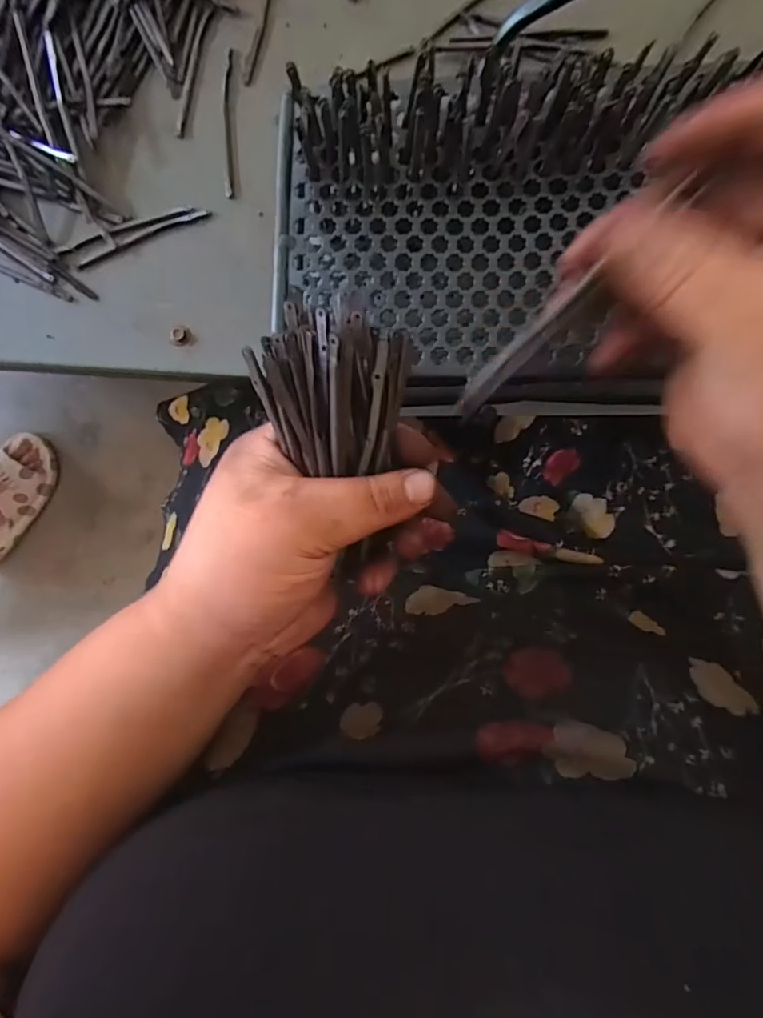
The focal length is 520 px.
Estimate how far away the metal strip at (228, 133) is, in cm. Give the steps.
Endpoints: (227, 51), (228, 200)
True size ≈ 9.8 cm
Size in the image = √((228 - 227)² + (200 - 51)²) = 149 px
Distance = focal length × true size / size in the image = 520 × 9.8 / 149 = 34.2 cm
